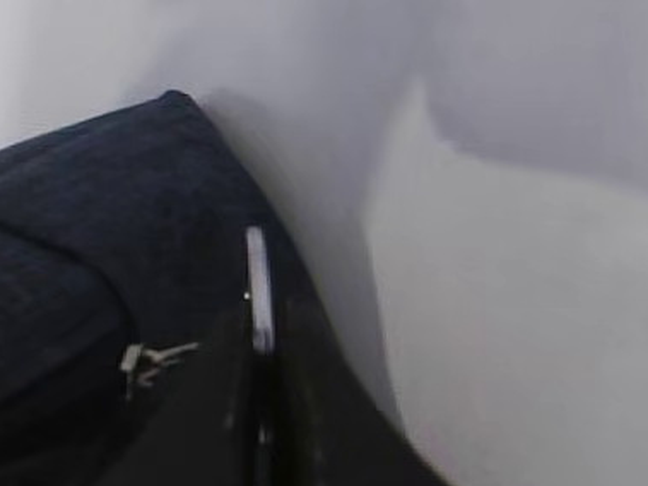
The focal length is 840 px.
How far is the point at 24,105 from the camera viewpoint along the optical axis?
25.6cm

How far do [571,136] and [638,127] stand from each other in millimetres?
11

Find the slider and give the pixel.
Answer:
(149, 360)

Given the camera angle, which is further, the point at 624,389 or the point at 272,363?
the point at 624,389

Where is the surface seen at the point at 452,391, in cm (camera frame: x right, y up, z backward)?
(2.5, -2.9, -17.2)

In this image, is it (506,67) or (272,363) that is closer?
(272,363)

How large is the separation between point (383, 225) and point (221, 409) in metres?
0.096

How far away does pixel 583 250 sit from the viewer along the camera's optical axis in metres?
0.155

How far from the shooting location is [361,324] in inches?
7.28

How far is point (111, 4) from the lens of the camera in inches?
9.08

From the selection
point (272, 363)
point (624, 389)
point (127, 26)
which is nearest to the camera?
point (272, 363)

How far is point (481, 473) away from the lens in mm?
169

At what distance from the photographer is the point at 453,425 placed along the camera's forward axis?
172 millimetres

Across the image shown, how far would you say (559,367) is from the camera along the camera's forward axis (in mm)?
159

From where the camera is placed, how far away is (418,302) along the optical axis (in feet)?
0.577

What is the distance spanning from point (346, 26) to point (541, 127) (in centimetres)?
5.1

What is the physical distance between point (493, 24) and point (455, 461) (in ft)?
0.282

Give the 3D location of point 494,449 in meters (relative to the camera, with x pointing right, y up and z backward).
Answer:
(0.033, -0.039, -0.167)
